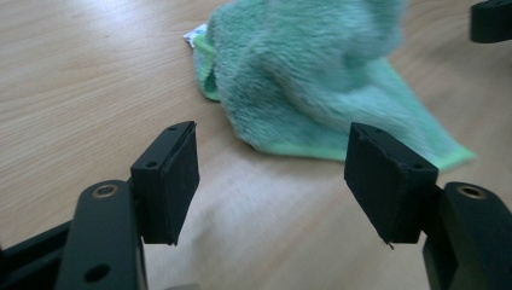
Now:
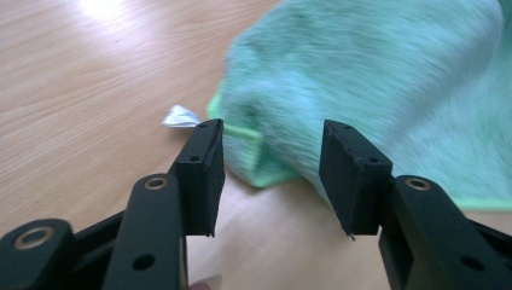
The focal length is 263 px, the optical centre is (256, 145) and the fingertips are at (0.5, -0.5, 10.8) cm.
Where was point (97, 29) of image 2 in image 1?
[84, 21]
